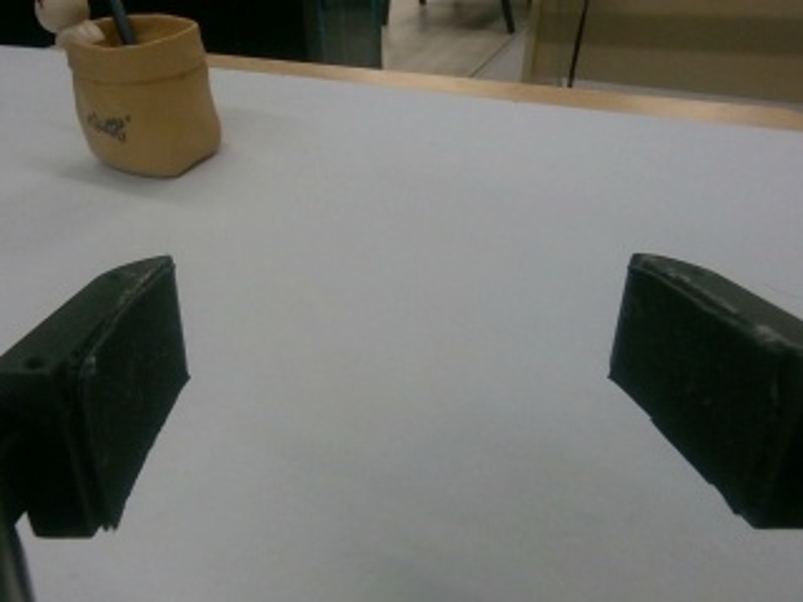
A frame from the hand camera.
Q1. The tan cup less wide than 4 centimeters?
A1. No

